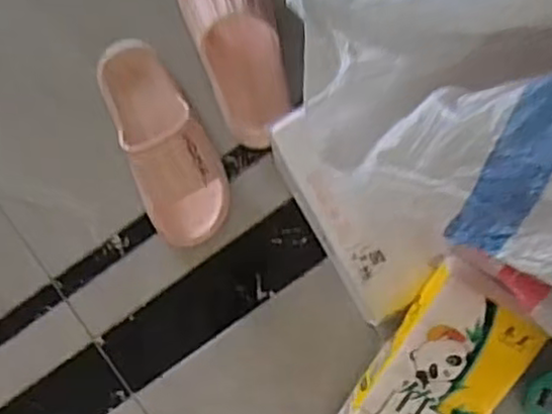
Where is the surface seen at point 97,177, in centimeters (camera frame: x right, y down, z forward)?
(-23.3, -3.9, 93.1)

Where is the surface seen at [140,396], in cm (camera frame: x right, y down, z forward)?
(-17.7, 24.7, 90.8)

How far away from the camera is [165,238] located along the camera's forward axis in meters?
0.909

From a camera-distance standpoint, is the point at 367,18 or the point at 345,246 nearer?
the point at 367,18

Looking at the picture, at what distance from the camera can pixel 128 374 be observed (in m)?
0.910

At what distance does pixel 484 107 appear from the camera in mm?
601

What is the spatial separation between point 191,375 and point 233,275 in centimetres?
14.2

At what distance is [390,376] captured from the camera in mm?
793

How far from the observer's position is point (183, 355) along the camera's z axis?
91.9 centimetres

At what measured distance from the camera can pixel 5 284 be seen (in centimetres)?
91.1

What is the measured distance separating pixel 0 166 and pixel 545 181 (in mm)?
672

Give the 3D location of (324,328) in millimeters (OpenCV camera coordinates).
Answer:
(61, 156, 919)

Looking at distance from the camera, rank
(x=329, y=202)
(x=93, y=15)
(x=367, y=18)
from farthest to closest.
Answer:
(x=93, y=15) → (x=329, y=202) → (x=367, y=18)

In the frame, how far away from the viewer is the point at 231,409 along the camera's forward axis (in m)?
0.919

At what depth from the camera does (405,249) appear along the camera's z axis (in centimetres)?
85.7

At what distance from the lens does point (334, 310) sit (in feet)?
3.014

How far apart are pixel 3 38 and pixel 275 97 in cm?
38.2

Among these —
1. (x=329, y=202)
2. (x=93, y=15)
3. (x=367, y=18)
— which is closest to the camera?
(x=367, y=18)

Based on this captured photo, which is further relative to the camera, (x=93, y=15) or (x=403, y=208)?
(x=93, y=15)

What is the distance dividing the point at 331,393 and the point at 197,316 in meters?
0.198

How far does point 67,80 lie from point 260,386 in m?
0.487

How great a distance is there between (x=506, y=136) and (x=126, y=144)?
464mm

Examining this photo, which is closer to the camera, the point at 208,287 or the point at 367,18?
the point at 367,18
